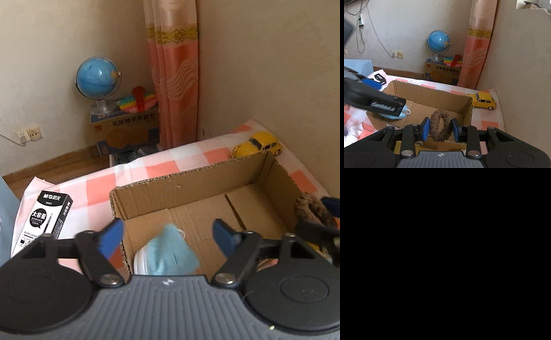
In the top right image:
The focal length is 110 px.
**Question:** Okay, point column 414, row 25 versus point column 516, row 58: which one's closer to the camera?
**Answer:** Point column 516, row 58

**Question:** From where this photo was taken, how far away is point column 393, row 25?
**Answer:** Roughly 41.0 inches

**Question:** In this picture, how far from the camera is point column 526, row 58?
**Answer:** Roughly 10.4 inches

